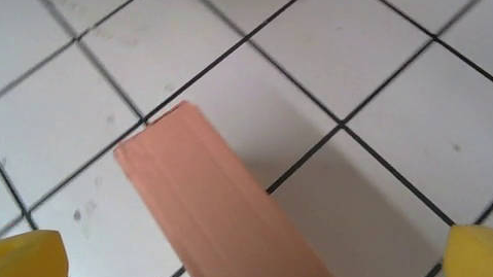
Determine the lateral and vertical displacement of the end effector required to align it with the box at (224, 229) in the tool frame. It's 1.0 cm left and 4.5 cm down in the gripper's frame.
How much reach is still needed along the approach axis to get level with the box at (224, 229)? 5.2 cm.
